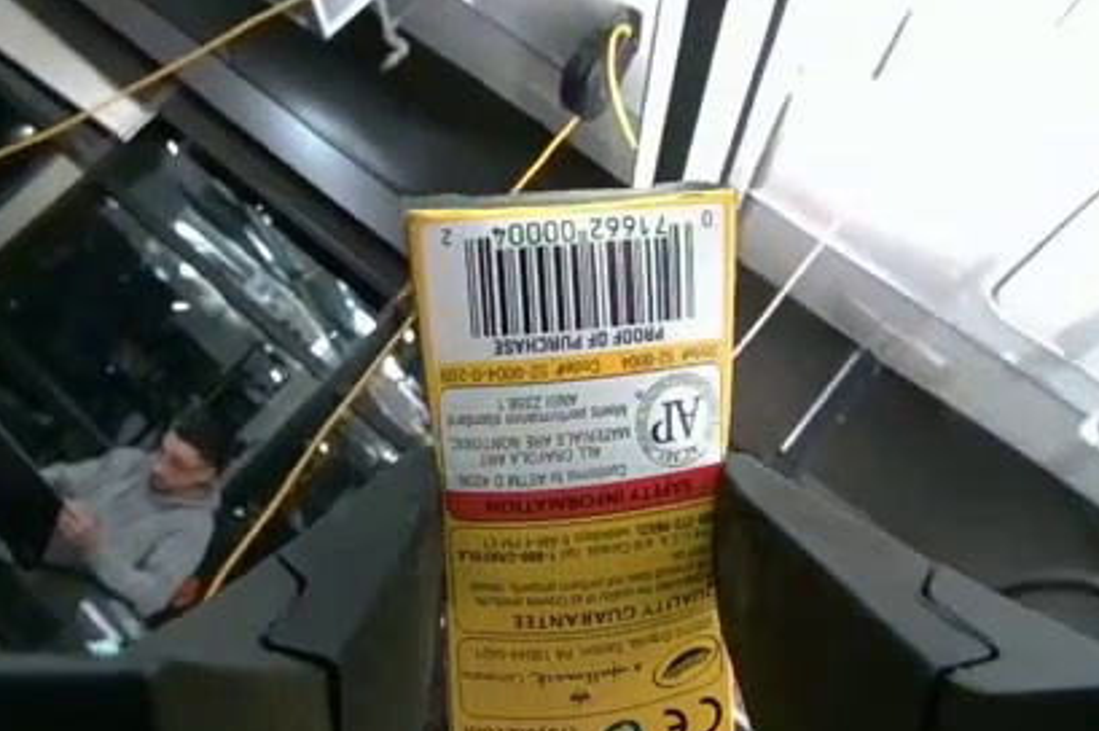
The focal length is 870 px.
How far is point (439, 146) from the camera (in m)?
3.575
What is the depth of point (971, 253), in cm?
263.6
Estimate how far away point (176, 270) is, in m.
3.644
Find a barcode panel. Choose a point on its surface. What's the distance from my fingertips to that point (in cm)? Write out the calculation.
Where the fingertips would meet: pixel (572, 489), depth: about 11.0 cm
Barcode panel: pixel (570, 275), depth: about 9.0 cm
Ahead = object depth - fingertip depth = 9.0 - 11.0 = -2.0 cm
Right of the fingertips: about -0.2 cm
Down from the fingertips: about -2.5 cm
Total distance = sqrt(ahead^2 + right^2 + down^2) = sqrt((-2.0)^2 + (-0.2)^2 + (-2.5)^2) = 3.2 cm
